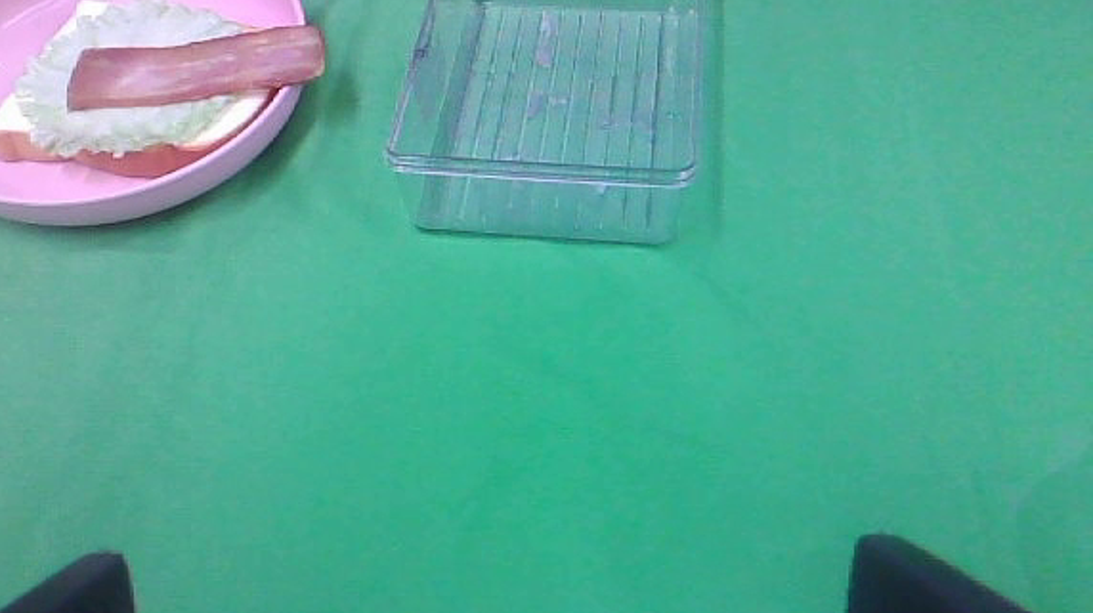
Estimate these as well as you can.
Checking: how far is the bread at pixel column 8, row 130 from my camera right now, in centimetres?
45.0
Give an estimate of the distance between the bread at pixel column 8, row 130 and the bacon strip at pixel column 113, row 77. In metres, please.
0.059
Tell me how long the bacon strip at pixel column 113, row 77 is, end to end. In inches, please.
4.6
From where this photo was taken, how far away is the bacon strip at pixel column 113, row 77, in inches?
17.2
